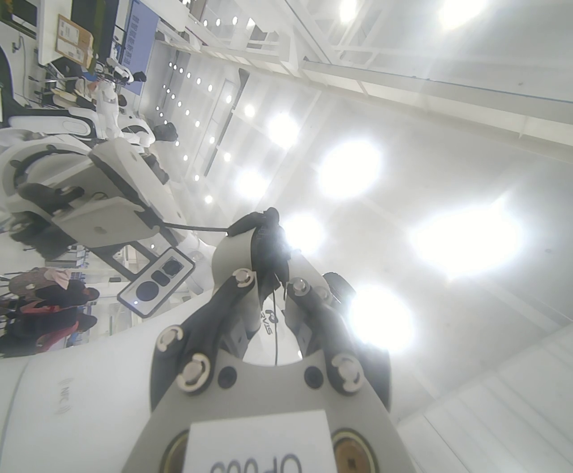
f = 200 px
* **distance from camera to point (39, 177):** 0.132 metres
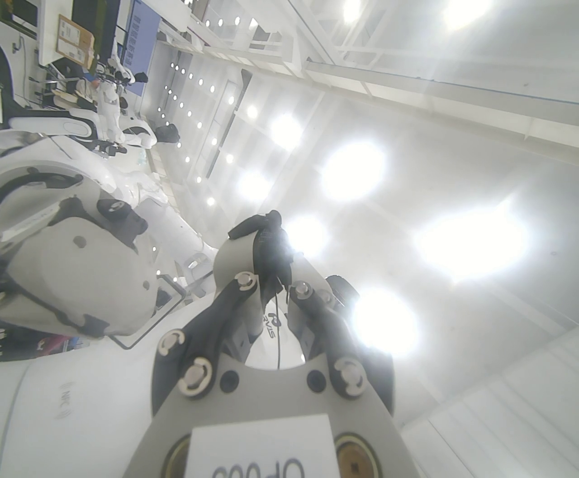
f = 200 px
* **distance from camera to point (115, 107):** 1.603 metres
